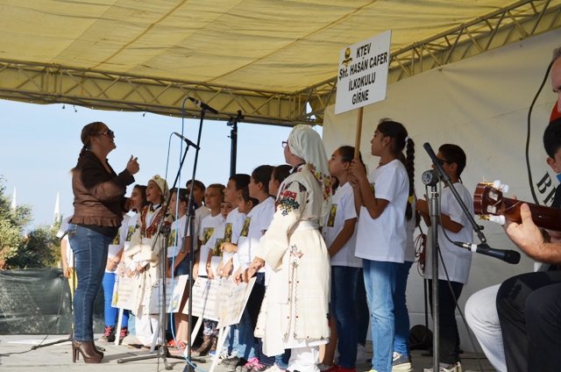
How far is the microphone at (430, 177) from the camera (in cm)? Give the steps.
Opposite edges: (421, 177), (439, 177)
Real span across the view ~ 8.1 cm
Span in the image = 439 - 421 = 18 px
Focal length ~ 650 px
Depth = focal length * real span / span in the image = 650 * 8.1 / 18 = 292.5 cm
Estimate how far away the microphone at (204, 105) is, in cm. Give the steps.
Opposite edges: (187, 98), (218, 113)
Real span across the view ~ 23.7 cm
Span in the image = sqrt((218 - 187)**2 + (113 - 98)**2) = 34 px
Depth = focal length * real span / span in the image = 650 * 23.7 / 34 = 453.1 cm
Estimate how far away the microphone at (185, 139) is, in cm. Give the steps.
Opposite edges: (174, 132), (198, 149)
Real span across the view ~ 21.6 cm
Span in the image = sqrt((198 - 174)**2 + (149 - 132)**2) = 29 px
Depth = focal length * real span / span in the image = 650 * 21.6 / 29 = 484.1 cm
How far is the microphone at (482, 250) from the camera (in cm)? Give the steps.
Opposite edges: (453, 241), (518, 262)
Real span across the view ~ 27.8 cm
Span in the image = sqrt((518 - 453)**2 + (262 - 241)**2) = 68 px
Depth = focal length * real span / span in the image = 650 * 27.8 / 68 = 265.7 cm
